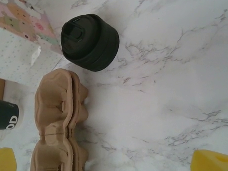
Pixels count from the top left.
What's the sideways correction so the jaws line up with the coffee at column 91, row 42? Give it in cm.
left: 2.0 cm
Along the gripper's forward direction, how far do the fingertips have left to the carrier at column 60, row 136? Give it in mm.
170 mm
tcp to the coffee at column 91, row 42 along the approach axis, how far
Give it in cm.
23.3 cm
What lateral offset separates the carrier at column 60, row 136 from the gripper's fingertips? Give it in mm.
left: 67 mm
